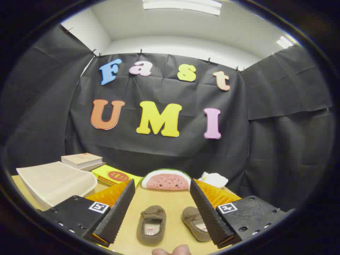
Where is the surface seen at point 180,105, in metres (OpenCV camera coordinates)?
(0.094, -0.213, 0.971)

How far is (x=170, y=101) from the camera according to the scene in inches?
38.16

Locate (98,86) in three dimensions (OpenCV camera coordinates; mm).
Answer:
(-752, -502, 945)

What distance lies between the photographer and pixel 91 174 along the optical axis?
27.8cm

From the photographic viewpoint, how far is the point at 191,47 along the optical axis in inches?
41.37

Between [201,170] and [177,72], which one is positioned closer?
[201,170]

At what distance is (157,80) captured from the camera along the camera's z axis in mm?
987

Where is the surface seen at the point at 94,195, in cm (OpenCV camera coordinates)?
(-7.8, 8.1, 7.5)

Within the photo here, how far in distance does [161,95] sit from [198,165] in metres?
0.767

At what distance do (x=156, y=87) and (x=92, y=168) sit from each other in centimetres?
90.8

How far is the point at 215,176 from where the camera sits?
57.7 centimetres

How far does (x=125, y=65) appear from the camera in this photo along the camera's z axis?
3.240ft

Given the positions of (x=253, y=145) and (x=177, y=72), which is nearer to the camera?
(x=253, y=145)

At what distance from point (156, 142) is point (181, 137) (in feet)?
0.668

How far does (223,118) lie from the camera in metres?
0.960

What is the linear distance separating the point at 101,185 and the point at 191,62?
1448 mm

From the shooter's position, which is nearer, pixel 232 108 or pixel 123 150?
pixel 123 150

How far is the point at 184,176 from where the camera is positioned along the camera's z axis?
1.926ft

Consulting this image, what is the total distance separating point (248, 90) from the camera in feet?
3.131

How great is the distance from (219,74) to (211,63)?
19.7cm

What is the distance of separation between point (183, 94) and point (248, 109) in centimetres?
70.5
